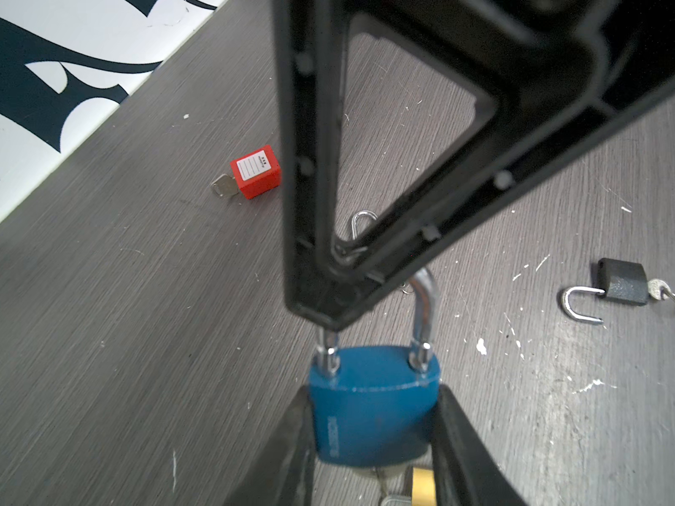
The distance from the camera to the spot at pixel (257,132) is 35.6 cm.
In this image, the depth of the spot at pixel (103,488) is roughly 23.4 cm.
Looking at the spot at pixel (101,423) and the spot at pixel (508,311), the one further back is the spot at pixel (101,423).
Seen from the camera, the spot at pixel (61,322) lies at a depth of 30.0 cm.
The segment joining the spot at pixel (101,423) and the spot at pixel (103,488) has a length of 4.2 cm.
